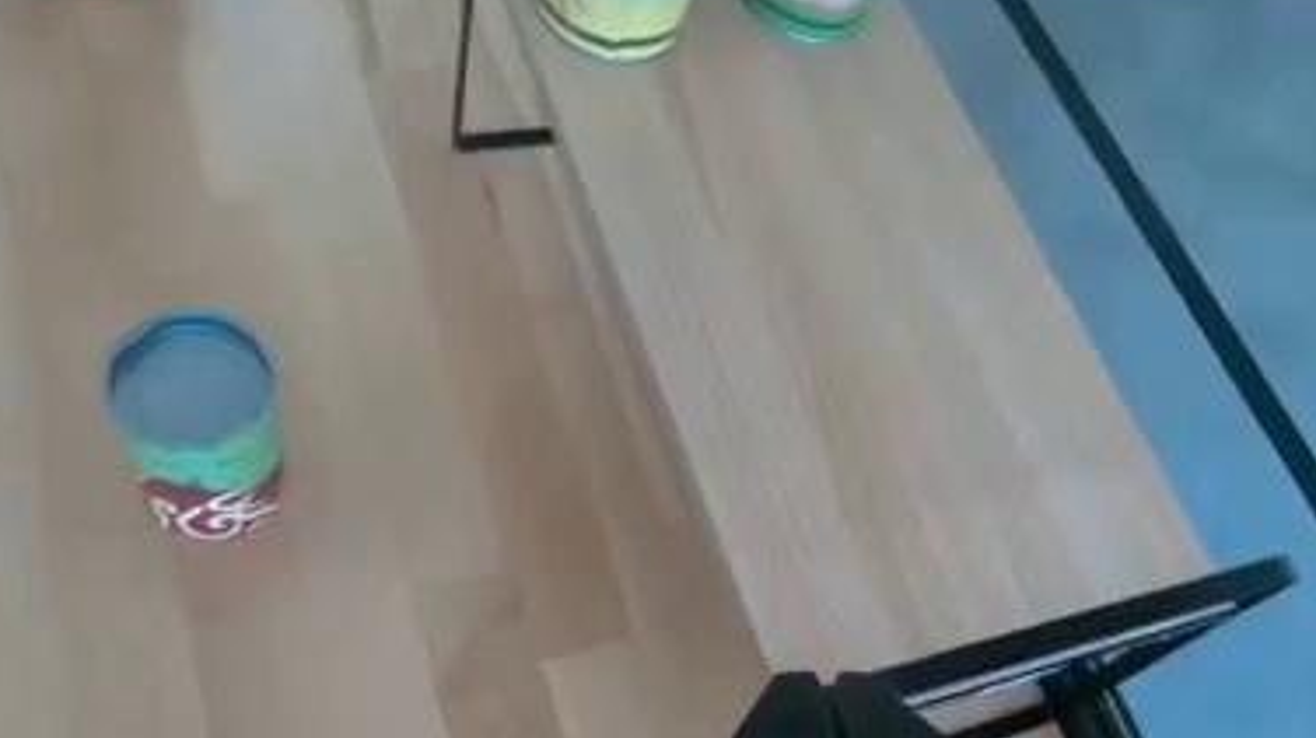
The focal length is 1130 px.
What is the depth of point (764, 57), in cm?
51.1
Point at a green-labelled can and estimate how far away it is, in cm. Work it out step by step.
Pixel: (187, 372)
Edges: (185, 315), (201, 535)
Size in the image = sqrt((201 - 185)^2 + (535 - 315)^2) = 221 px
True size: about 9.4 cm
Distance from the camera = focal length * true size / size in the image = 1130 * 9.4 / 221 = 48.1 cm
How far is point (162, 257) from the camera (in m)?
0.56
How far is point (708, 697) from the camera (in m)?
0.53
